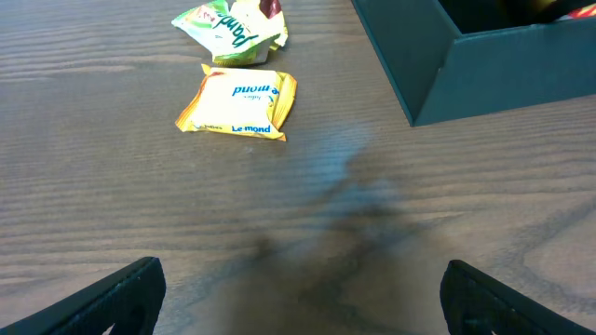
From the camera's view, the green packet seen at 237,43 is located, with respect to the hand, on the left.
From the green packet seen at 237,43, the spot where the yellow packet seen at 240,103 is lies, in the camera's frame, 0.3 inches right, 2.0 inches down and 0.7 inches back.
